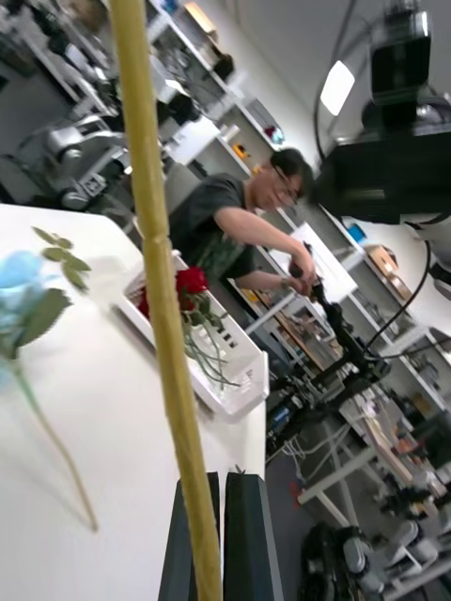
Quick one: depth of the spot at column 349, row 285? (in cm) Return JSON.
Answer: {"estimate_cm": 316}
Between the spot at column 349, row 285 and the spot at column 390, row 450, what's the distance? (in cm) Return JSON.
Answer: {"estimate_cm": 133}
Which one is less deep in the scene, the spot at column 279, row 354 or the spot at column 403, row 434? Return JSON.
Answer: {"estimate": "spot at column 403, row 434"}
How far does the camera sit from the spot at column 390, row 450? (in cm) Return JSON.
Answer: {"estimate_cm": 268}
